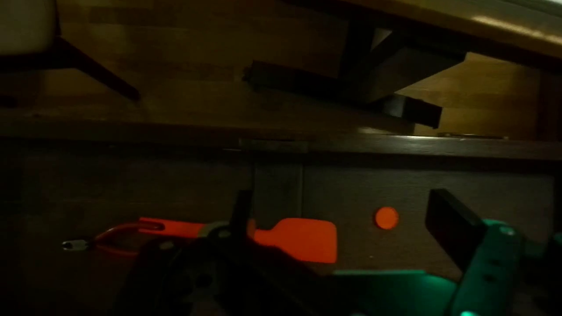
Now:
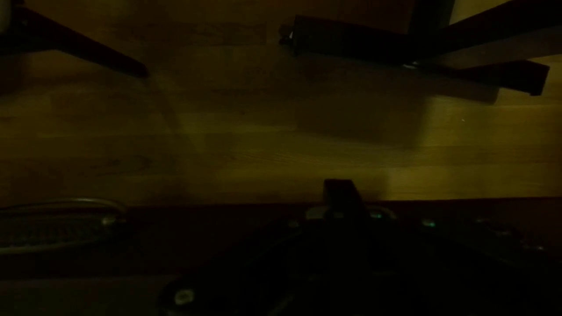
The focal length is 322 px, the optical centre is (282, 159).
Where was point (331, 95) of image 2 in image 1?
[282, 122]
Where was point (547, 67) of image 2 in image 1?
[440, 108]
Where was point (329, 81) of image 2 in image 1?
[280, 111]
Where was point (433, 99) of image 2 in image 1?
[361, 129]
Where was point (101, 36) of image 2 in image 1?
[106, 67]
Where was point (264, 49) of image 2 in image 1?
[231, 84]
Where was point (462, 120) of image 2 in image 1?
hidden
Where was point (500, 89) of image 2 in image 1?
[415, 125]
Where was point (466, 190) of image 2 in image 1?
hidden
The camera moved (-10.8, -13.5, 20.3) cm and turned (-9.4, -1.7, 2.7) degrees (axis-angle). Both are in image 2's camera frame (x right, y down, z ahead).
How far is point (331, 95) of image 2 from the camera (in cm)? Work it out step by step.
In image 1: (282, 122)
Lens distortion: small
Corrected for the turn = (282, 122) rotated by (9.4, 1.7, -2.7) degrees = (289, 67)
Shift in x = 289 - 331 = -42 px
Pixels from centre = 289 - 282 = 7 px
Depth = (focal length * move right - pixels from centre * move ahead) / shift = (322 * (-10.8) - 7 * 20.3) / (-42) = (-3477.6 - 142.1) / (-42) = -3619.7 / (-42) = 86.2 cm
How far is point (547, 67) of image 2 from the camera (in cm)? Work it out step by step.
In image 1: (440, 108)
Lens distortion: small
Corrected for the turn = (440, 108) rotated by (9.4, 1.7, -2.7) degrees = (455, 42)
Shift in x = 455 - 547 = -92 px
Pixels from centre = 455 - 282 = 173 px
Depth = (focal length * move right - pixels from centre * move ahead) / shift = (322 * (-10.8) - 173 * 20.3) / (-92) = (-3477.6 - 3511.9) / (-92) = -6989.5 / (-92) = 76.0 cm
